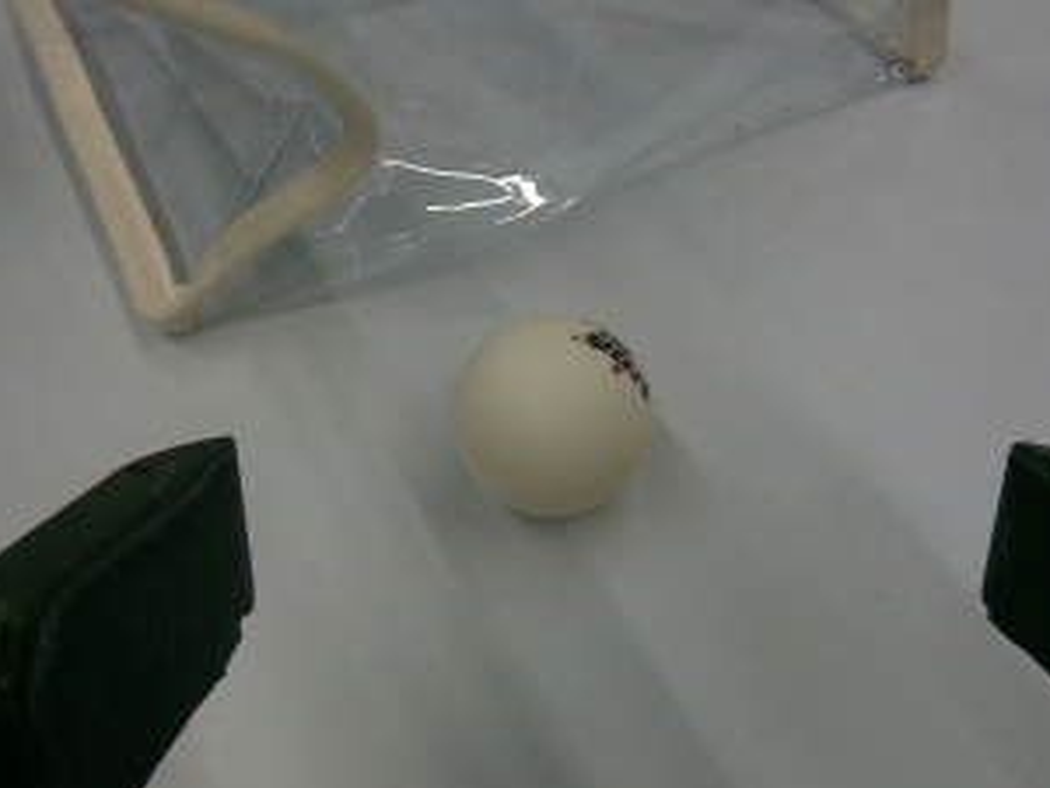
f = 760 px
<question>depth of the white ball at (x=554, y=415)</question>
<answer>Around 13.5 centimeters.</answer>
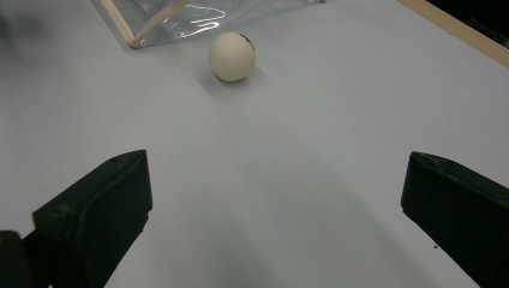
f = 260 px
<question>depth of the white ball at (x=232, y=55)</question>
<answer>Around 20.3 centimeters.</answer>
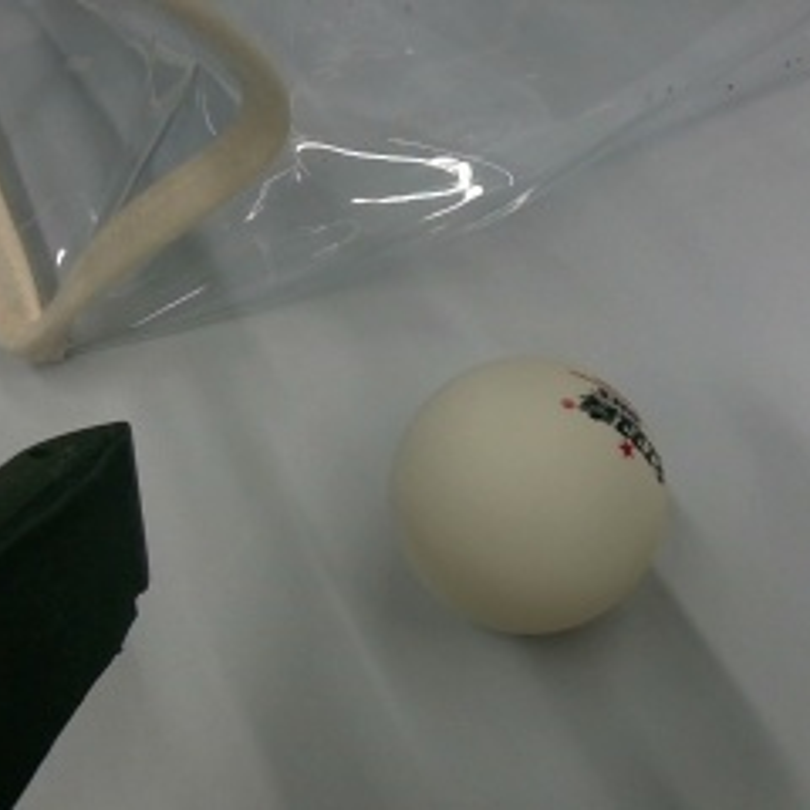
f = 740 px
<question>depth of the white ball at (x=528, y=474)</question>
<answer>Around 9.2 centimeters.</answer>
